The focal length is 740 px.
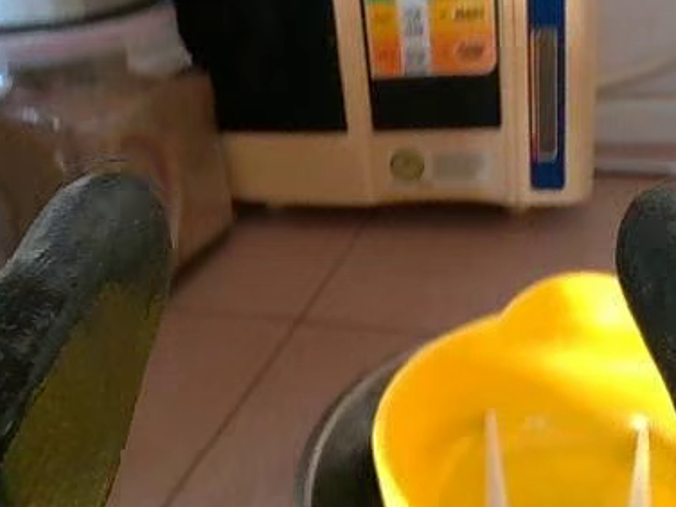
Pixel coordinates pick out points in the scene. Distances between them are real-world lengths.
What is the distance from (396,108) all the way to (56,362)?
13.67 inches

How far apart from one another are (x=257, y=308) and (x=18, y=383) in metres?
0.317

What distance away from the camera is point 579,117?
0.381 meters

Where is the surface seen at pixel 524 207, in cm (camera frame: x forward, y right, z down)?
(43.8, 11.4, -2.8)

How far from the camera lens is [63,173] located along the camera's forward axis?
0.349 m

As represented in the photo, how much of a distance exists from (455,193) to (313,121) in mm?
92

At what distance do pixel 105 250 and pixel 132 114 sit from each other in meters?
0.285

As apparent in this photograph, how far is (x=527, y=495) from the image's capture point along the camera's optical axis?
8.80 inches

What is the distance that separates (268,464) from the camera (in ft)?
0.912

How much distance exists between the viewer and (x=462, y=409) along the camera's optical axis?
0.235 m

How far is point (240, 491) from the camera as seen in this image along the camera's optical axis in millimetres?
267

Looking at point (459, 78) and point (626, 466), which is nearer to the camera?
point (626, 466)

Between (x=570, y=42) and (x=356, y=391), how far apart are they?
0.219 m

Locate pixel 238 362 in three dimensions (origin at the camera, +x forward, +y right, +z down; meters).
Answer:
(0.338, -0.046, 0.049)

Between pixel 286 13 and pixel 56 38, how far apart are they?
4.81 inches

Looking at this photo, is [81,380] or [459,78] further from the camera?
[459,78]

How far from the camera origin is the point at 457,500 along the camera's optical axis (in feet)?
0.726

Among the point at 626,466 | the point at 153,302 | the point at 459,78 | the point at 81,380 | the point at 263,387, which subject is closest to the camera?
the point at 81,380

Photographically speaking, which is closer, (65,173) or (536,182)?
(65,173)

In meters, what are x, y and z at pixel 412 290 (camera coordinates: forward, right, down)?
(0.377, 0.039, 0.019)

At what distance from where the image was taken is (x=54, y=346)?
67 mm

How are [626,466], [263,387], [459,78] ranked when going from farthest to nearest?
[459,78]
[263,387]
[626,466]

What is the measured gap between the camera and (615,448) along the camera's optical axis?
0.230 metres
